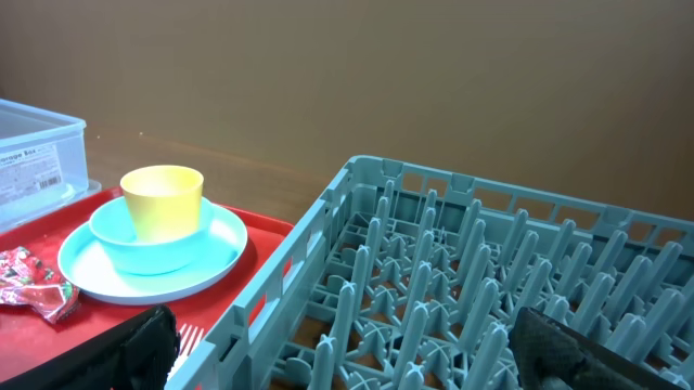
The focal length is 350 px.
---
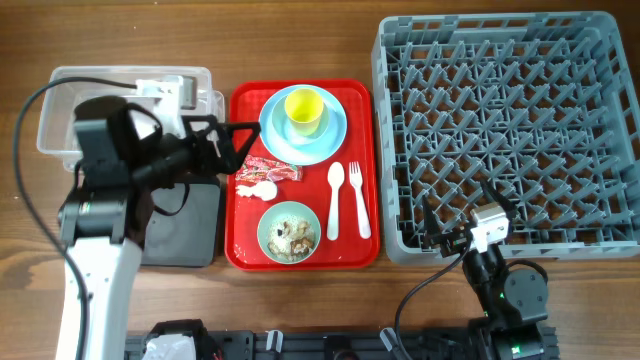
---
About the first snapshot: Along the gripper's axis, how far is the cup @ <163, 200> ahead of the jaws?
About 22.8 cm.
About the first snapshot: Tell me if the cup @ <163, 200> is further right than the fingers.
No.
